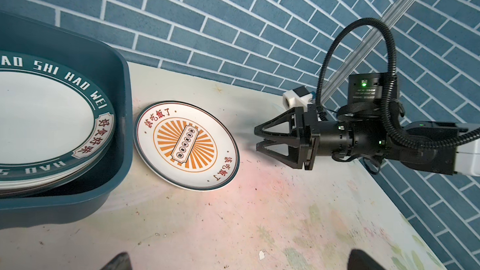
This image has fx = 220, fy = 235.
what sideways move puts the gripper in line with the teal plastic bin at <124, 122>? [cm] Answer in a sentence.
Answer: The TCP must translate sideways to align with the teal plastic bin at <124, 122>, by 13.1 cm left.
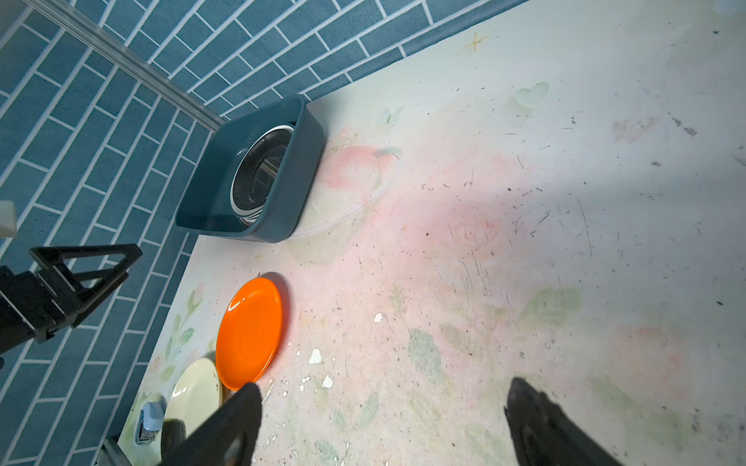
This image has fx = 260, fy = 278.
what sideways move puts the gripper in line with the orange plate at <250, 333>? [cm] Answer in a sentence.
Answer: The TCP must translate sideways to align with the orange plate, by 19.7 cm left.
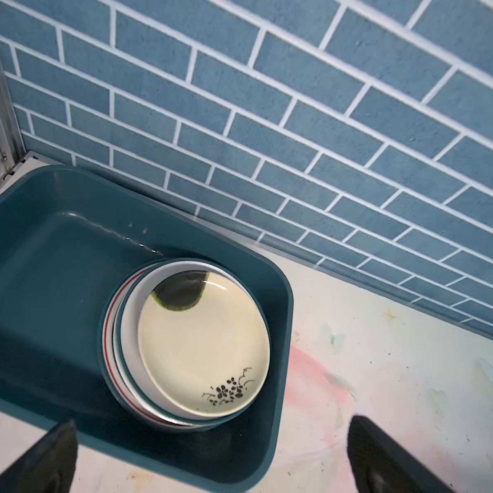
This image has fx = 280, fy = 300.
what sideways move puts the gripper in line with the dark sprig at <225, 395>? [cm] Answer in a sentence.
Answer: The TCP must translate sideways to align with the dark sprig at <225, 395>, by 1.8 cm right.
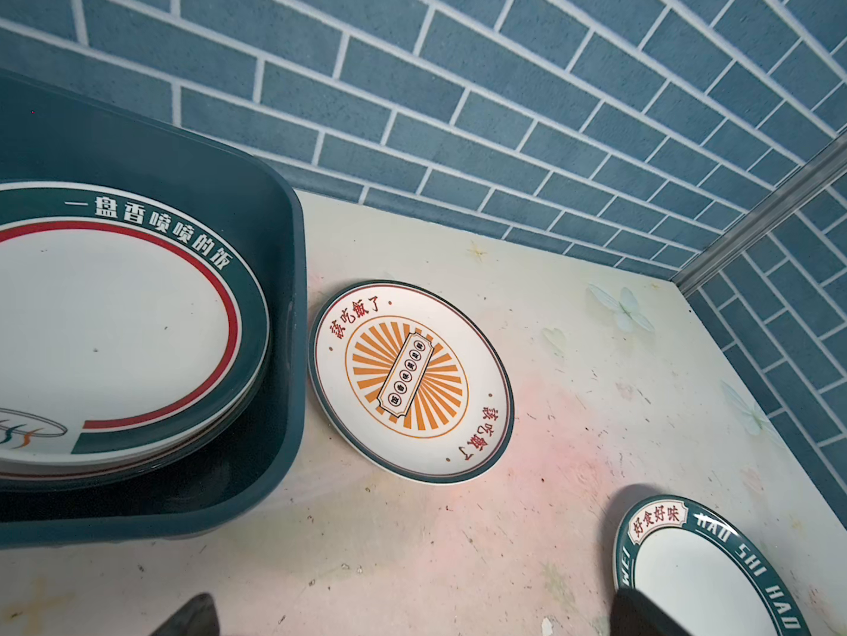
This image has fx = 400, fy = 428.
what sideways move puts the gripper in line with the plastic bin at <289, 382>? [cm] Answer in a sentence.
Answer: The TCP must translate sideways to align with the plastic bin at <289, 382>, by 6.2 cm left.
